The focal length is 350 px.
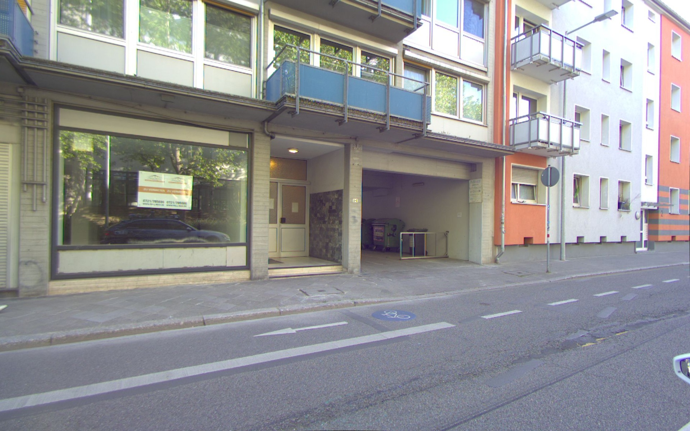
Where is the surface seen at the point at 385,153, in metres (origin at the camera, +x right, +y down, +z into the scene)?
(1.16, -1.88, 10.76)

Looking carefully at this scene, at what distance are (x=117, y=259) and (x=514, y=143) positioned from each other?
12.0 m

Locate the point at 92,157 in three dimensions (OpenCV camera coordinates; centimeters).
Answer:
(-790, -180, 1097)

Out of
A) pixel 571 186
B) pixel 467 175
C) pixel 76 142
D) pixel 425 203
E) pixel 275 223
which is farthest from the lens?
pixel 571 186

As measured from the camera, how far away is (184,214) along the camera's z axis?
20.2 m

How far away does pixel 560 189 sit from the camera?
1396cm

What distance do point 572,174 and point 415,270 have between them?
10.2 meters

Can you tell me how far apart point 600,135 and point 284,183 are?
14.7 metres

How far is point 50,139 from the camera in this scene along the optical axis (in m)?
6.39

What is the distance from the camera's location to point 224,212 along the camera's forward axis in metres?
10.1

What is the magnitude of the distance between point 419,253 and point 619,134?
1217 centimetres

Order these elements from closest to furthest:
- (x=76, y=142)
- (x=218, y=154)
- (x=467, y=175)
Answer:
(x=76, y=142), (x=218, y=154), (x=467, y=175)

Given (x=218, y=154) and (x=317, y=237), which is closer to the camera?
(x=218, y=154)

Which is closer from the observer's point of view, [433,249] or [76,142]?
[76,142]

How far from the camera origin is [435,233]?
1410cm

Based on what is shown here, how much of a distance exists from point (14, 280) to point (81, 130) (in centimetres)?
279

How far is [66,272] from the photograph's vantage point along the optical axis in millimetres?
6524

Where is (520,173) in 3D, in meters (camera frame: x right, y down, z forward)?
(6.57, -1.63, 13.45)

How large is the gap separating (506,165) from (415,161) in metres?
3.58

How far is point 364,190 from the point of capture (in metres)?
18.6

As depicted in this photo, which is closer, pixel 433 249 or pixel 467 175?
pixel 467 175

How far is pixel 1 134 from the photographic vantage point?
6076 millimetres

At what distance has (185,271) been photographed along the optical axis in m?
7.54
